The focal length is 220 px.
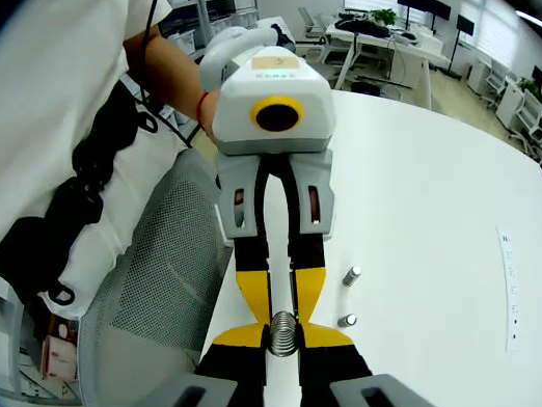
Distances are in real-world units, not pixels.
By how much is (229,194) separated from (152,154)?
160 mm

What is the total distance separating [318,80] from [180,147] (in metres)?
0.274

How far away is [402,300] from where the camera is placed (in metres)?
0.273

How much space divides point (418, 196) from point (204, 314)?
0.481 m

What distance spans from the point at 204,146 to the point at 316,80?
1.832 metres

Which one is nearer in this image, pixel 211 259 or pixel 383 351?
pixel 383 351

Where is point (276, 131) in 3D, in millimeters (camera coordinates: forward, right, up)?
(124, 3, 43)

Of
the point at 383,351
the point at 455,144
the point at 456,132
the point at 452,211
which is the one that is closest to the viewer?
the point at 383,351

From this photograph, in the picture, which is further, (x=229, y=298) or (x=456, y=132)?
(x=456, y=132)

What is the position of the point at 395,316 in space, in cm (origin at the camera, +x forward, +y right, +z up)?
(26.2, 18.9, -16.9)

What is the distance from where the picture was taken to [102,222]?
0.547ft

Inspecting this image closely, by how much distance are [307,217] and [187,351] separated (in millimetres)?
321

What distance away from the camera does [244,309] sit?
30.6 centimetres

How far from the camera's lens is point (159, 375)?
0.218 m

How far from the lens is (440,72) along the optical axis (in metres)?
2.789

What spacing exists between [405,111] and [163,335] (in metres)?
0.842

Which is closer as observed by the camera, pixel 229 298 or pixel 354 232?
pixel 229 298

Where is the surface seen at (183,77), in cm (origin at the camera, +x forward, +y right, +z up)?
(22.5, -11.0, 15.9)

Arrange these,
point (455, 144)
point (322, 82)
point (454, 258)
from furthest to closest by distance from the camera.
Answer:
point (455, 144) > point (454, 258) > point (322, 82)

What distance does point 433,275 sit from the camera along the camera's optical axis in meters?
0.284

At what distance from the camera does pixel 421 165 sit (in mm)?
428

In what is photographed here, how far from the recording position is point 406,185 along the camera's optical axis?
1.312ft

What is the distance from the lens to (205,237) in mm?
362
